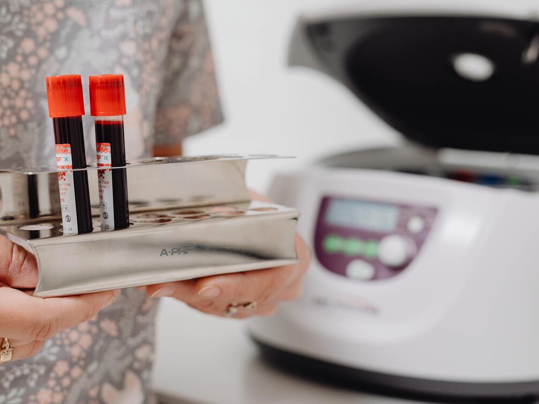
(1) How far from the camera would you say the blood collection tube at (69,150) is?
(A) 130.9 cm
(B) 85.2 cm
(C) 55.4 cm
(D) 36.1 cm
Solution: C
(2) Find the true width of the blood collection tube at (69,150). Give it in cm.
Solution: 1.7 cm
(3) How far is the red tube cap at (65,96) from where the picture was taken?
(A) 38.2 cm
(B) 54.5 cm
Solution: B
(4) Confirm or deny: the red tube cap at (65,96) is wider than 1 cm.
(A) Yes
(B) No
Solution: A
